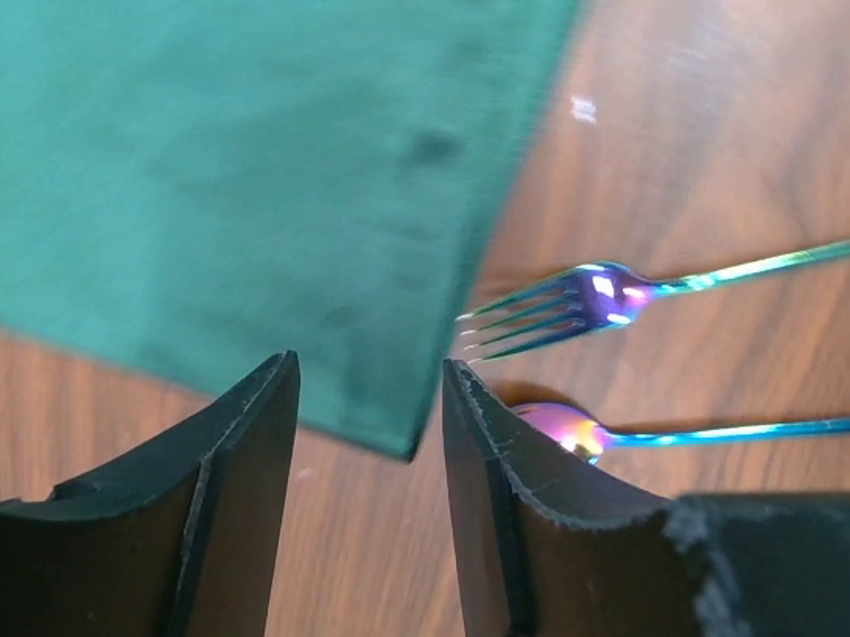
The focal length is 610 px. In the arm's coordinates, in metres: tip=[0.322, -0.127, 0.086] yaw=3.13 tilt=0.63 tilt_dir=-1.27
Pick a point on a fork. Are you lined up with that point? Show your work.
Fork: at (587, 298)
Where the gripper would land if lowered straight down: (421, 292)
Error right in the picture ≈ 0.057 m
Error up in the picture ≈ 0.002 m
Picture right, in the arm's axes = (cos(yaw), sin(yaw)) = (cos(3.13), sin(3.13)) = (-1.000, 0.012)
Picture up, in the arm's axes = (-sin(yaw), cos(yaw)) = (-0.012, -1.000)
Move = error right × picture right + error up × picture up = 0.057 × (-1.000, 0.012) + 0.002 × (-0.012, -1.000) = (-0.057, -0.001) m
Target = tip + move = (0.322, -0.127) + (-0.057, -0.001) = (0.265, -0.128) m
Length of the move = √((-0.057)² + (-0.001)²) = 0.057 m
Lined up (within 0.02 m)? 0.057 ≥ 0.02, so no
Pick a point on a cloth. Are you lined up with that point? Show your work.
Cloth: at (210, 133)
Where the gripper would land if lowered straight down: (421, 292)
Error right in the picture ≈ -0.076 m
Error up in the picture ≈ 0.055 m
Picture right, in the arm's axes = (cos(yaw), sin(yaw)) = (cos(3.13), sin(3.13)) = (-1.000, 0.012)
Picture up, in the arm's axes = (-sin(yaw), cos(yaw)) = (-0.012, -1.000)
Move = error right × picture right + error up × picture up = -0.076 × (-1.000, 0.012) + 0.055 × (-0.012, -1.000) = (0.075, -0.056) m
Target = tip + move = (0.322, -0.127) + (0.075, -0.056) = (0.397, -0.183) m
Length of the move = √(0.075² + (-0.056)²) = 0.094 m
Lined up (within 0.02 m)? 0.094 ≥ 0.02, so no
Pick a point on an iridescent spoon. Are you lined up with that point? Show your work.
Iridescent spoon: at (564, 422)
Where the gripper would land if lowered straight down: (421, 292)
Error right in the picture ≈ 0.053 m
Error up in the picture ≈ -0.043 m
Picture right, in the arm's axes = (cos(yaw), sin(yaw)) = (cos(3.13), sin(3.13)) = (-1.000, 0.012)
Picture up, in the arm's axes = (-sin(yaw), cos(yaw)) = (-0.012, -1.000)
Move = error right × picture right + error up × picture up = 0.053 × (-1.000, 0.012) + (-0.043) × (-0.012, -1.000) = (-0.052, 0.044) m
Target = tip + move = (0.322, -0.127) + (-0.052, 0.044) = (0.270, -0.083) m
Length of the move = √((-0.052)² + 0.044²) = 0.068 m
Lined up (within 0.02 m)? 0.068 ≥ 0.02, so no
